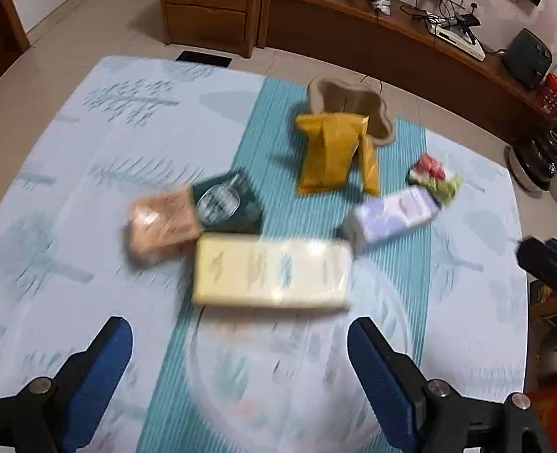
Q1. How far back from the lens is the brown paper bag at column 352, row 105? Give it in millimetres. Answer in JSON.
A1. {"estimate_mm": 358}

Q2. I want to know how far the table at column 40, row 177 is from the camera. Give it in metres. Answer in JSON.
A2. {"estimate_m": 0.277}

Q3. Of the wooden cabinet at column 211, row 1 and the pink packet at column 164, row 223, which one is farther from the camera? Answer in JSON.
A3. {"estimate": "wooden cabinet"}

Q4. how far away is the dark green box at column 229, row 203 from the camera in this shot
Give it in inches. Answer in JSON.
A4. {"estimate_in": 10.2}

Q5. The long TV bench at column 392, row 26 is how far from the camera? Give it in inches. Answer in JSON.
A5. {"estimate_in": 46.7}

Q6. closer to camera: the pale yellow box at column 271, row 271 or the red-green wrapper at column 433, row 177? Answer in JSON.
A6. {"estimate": "pale yellow box"}

